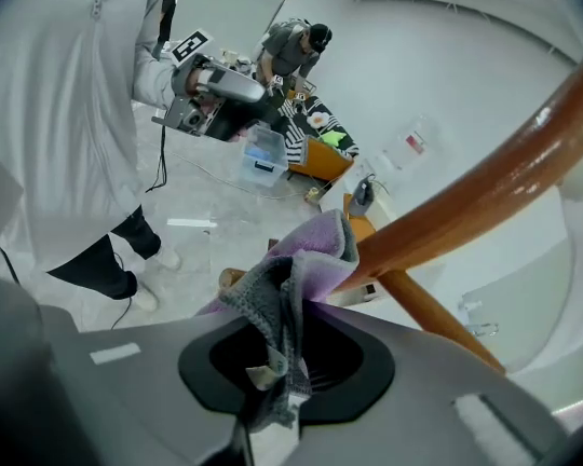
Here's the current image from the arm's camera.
[INFO] depth at the point at x=185, y=96: 15.8 centimeters
[INFO] d(the point at x=185, y=96, the point at x=209, y=159): 143.6 centimeters
[INFO] farther target (the point at x=292, y=182, the point at x=317, y=71): the point at x=317, y=71
